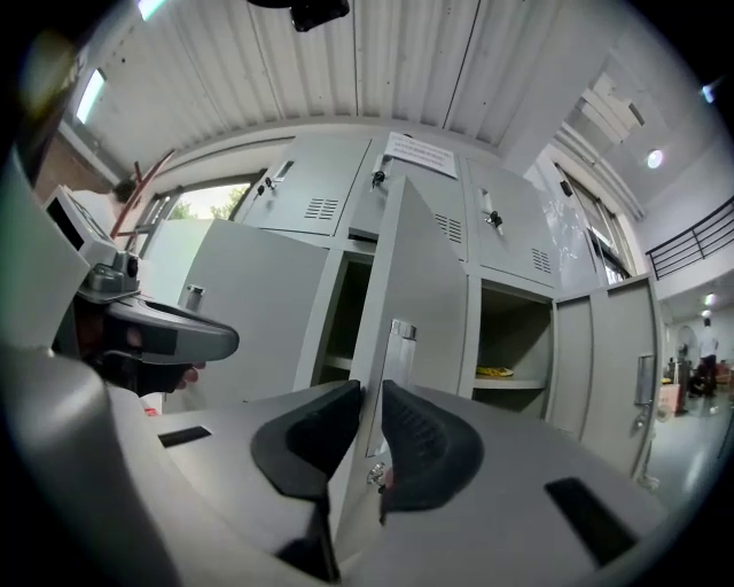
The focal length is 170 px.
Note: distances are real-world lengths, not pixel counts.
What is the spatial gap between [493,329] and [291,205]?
0.819 meters

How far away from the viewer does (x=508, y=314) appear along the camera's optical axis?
550 millimetres

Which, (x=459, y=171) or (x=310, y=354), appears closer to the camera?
(x=310, y=354)

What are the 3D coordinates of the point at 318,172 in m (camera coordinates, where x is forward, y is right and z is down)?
(0.416, -0.151, -0.343)

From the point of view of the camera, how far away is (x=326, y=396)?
0.084m

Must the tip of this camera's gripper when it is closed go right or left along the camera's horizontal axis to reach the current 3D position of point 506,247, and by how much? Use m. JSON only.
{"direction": "right", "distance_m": 0.338}

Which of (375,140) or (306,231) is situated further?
(375,140)

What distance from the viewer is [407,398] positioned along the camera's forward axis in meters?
0.086

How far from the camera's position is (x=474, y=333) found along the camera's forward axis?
304mm

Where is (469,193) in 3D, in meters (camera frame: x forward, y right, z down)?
(0.406, 0.269, -0.284)

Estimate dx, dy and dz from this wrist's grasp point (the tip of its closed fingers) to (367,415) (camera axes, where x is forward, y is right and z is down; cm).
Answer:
(0.3, 0.3, 3.3)

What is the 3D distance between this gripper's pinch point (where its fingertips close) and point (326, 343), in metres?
0.226

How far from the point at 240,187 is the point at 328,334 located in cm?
220.9

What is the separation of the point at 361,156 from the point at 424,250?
46.7cm

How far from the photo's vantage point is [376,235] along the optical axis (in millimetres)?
331

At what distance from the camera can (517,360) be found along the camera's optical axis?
1.514 feet

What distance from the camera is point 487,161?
113.9 centimetres

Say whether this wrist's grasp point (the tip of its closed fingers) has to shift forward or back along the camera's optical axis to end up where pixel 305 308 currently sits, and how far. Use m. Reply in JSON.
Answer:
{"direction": "forward", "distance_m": 0.202}

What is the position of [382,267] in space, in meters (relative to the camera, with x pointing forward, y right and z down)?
(0.132, 0.008, -0.021)

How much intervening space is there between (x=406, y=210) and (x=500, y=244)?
1.178 ft

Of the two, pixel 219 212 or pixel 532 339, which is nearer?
pixel 532 339

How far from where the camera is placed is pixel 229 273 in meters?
0.269

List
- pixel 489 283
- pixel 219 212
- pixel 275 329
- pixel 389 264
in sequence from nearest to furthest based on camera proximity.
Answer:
pixel 389 264 → pixel 275 329 → pixel 489 283 → pixel 219 212

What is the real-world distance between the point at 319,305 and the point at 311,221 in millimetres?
197

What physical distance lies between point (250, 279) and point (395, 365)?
298 millimetres

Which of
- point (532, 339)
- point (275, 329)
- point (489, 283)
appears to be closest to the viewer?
point (275, 329)

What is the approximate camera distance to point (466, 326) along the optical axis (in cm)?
30.8
